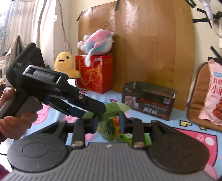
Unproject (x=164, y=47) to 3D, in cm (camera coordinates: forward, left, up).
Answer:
(36.5, -23.8, 17.6)

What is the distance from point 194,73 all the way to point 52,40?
92.6 cm

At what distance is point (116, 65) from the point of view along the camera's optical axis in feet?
1.811

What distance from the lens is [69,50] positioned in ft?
2.525

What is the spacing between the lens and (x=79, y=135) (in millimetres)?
66

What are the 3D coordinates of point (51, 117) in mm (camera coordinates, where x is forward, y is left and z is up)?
(297, 189, -95)

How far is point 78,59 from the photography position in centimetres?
54.7

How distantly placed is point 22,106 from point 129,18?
54.1cm

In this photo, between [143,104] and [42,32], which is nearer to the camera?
[143,104]

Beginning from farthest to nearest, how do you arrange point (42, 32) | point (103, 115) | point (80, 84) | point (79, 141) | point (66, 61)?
point (42, 32), point (80, 84), point (66, 61), point (103, 115), point (79, 141)

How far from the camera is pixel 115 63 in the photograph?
1.813ft

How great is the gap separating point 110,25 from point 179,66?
1.354ft

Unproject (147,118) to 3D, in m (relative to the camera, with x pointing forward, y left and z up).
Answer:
(0.311, -0.131, -0.097)

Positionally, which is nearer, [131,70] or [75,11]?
[131,70]

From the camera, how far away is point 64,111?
18.6cm

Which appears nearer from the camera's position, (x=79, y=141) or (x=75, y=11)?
(x=79, y=141)

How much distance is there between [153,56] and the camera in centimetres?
41.1

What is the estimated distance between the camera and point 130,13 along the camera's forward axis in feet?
1.347

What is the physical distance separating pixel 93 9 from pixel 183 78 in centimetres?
66.4

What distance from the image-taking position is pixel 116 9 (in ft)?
1.465

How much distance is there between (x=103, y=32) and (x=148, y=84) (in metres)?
0.322

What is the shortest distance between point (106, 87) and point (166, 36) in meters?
0.386

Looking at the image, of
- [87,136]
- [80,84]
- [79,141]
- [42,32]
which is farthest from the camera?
[42,32]
